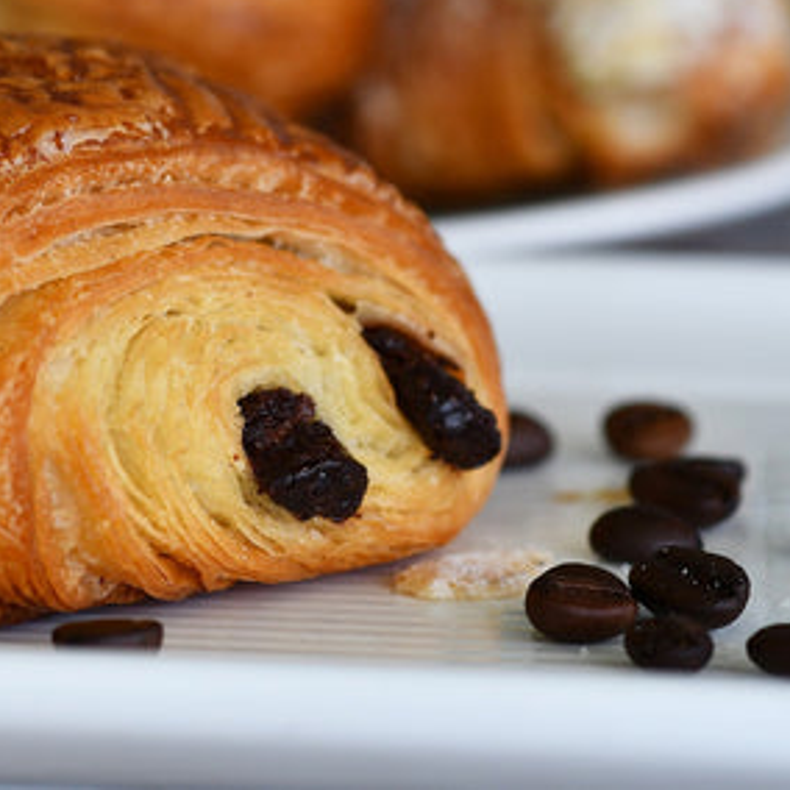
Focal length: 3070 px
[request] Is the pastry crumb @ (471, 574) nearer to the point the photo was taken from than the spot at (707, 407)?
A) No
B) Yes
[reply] B
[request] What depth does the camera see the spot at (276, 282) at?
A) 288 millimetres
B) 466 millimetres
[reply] A
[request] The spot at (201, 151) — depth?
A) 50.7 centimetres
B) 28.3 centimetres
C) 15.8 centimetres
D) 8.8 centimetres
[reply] B
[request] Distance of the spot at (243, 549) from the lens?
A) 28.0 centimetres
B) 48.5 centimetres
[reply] A
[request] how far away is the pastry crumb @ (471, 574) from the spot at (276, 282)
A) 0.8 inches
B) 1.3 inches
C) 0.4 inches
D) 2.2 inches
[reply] B
